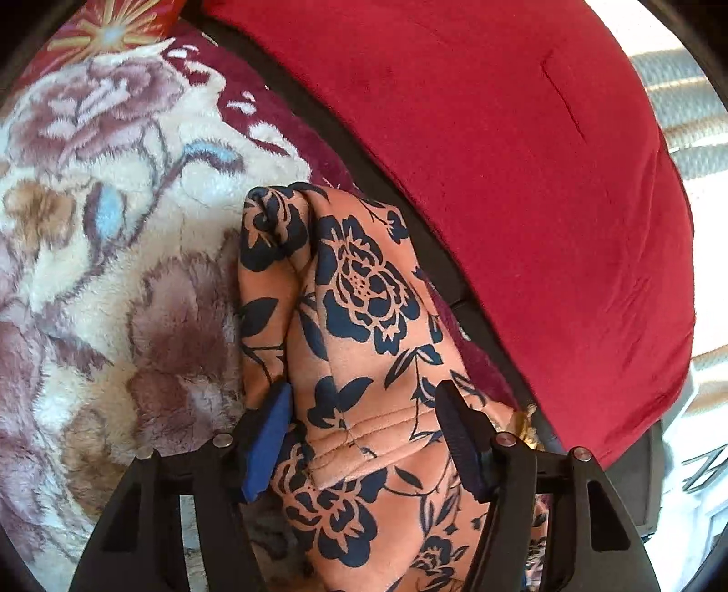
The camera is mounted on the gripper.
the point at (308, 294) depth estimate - 4.5 inches
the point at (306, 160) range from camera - 7.1 inches
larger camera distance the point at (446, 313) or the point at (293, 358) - the point at (446, 313)
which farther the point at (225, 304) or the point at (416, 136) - the point at (416, 136)
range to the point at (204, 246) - 4.5 inches
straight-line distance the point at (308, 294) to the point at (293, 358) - 1.1 inches
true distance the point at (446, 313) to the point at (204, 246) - 9.3 inches
